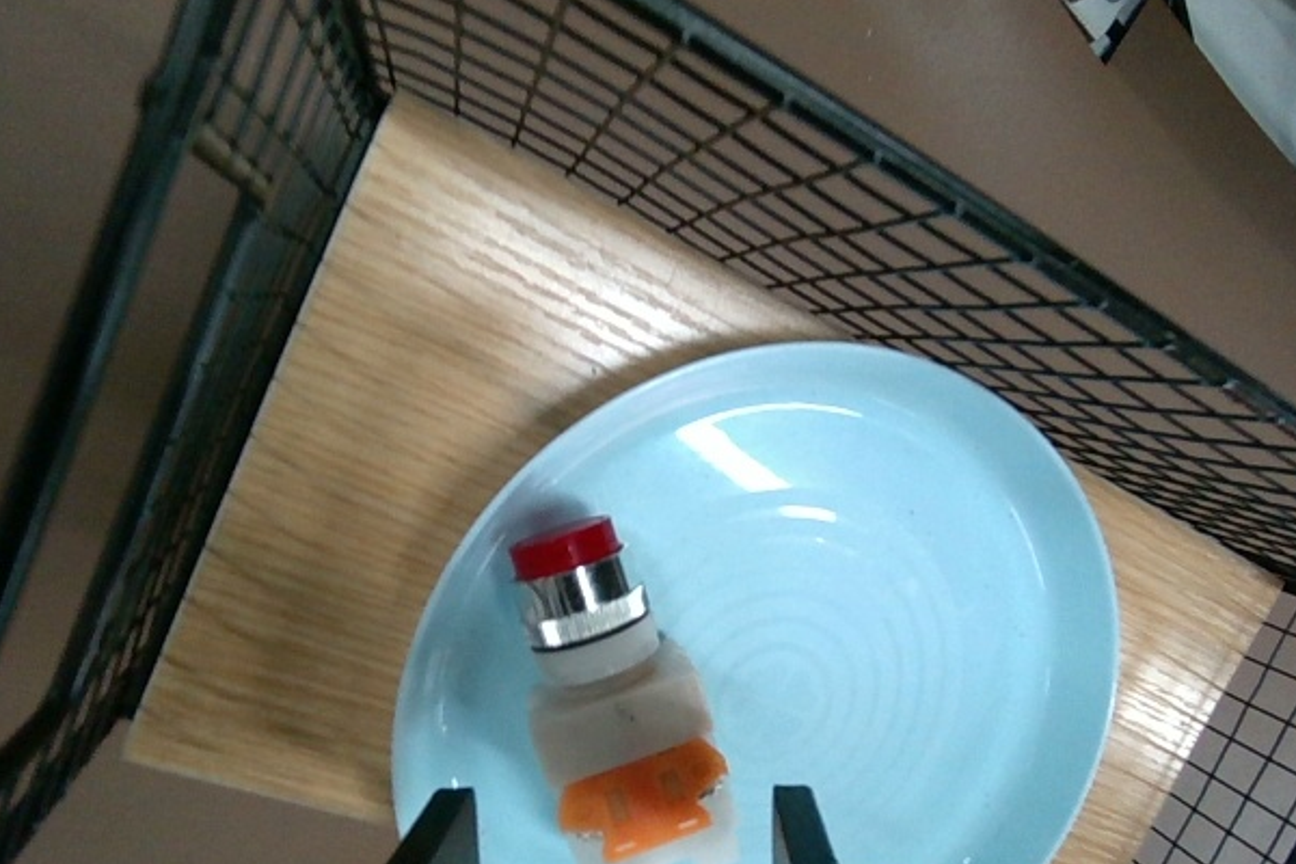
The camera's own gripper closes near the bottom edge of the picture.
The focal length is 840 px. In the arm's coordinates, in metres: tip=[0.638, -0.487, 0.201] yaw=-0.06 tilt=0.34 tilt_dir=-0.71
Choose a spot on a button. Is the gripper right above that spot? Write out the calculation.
Button: pixel (608, 709)
Where the gripper would land: (615, 799)
Offset right in the picture ~ 0.000 m
Offset up in the picture ~ 0.019 m
Picture right, in the arm's axes = (cos(yaw), sin(yaw)) = (cos(-0.06), sin(-0.06)) = (0.998, -0.060)
Picture up, in the arm's axes = (-sin(yaw), cos(yaw)) = (0.060, 0.998)
Move = offset right * picture right + offset up * picture up = 0.000 * (0.998, -0.060) + 0.019 * (0.060, 0.998) = (0.001, 0.019) m
Goal = tip + move = (0.638, -0.487) + (0.001, 0.019) = (0.639, -0.468) m
Distance to move = sqrt(0.001**2 + 0.019**2) = 0.019 m
Lined up (within 0.02 m)? 0.019 < 0.02, so yes
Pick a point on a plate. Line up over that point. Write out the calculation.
Plate: pixel (910, 612)
Where the gripper would land: (615, 799)
Offset right in the picture ~ 0.087 m
Offset up in the picture ~ 0.017 m
Picture right, in the arm's axes = (cos(yaw), sin(yaw)) = (cos(-0.06), sin(-0.06)) = (0.998, -0.060)
Picture up, in the arm's axes = (-sin(yaw), cos(yaw)) = (0.060, 0.998)
Move = offset right * picture right + offset up * picture up = 0.087 * (0.998, -0.060) + 0.017 * (0.060, 0.998) = (0.088, 0.012) m
Goal = tip + move = (0.638, -0.487) + (0.088, 0.012) = (0.726, -0.475) m
Distance to move = sqrt(0.088**2 + 0.012**2) = 0.089 m
Lined up before the move (within 0.02 m)? 0.089 >= 0.02, so no
